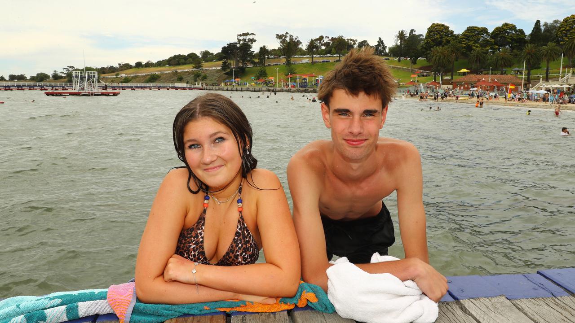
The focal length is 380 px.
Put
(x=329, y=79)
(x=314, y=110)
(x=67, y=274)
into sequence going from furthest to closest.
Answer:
1. (x=314, y=110)
2. (x=67, y=274)
3. (x=329, y=79)

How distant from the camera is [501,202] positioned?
8.81m

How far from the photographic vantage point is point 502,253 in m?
6.21

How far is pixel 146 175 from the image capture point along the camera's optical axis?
11.7 m

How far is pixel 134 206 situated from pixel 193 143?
700 centimetres

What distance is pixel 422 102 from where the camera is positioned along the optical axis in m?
52.2

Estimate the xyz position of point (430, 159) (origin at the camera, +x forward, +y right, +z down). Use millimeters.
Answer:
(14680, 5511, -95)

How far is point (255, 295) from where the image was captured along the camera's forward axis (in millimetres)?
2258

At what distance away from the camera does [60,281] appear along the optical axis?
18.4 feet

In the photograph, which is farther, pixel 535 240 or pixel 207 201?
pixel 535 240

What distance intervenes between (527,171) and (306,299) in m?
12.4

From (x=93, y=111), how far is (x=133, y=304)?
129 feet

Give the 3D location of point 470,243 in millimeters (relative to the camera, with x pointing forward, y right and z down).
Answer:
(6660, 3209, 1437)

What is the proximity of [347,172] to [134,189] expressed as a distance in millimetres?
8186

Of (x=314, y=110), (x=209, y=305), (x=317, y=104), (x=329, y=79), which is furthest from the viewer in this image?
(x=317, y=104)

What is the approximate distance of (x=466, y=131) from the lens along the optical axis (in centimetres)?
2347

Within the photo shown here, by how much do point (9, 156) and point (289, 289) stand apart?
16180 mm

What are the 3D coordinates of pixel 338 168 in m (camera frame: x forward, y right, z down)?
(3.26, 0.44, 0.06)

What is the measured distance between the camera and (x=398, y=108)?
1665 inches

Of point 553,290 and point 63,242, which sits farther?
point 63,242

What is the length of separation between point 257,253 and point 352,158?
102 cm

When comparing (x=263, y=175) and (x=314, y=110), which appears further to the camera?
(x=314, y=110)

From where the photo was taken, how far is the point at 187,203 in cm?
236
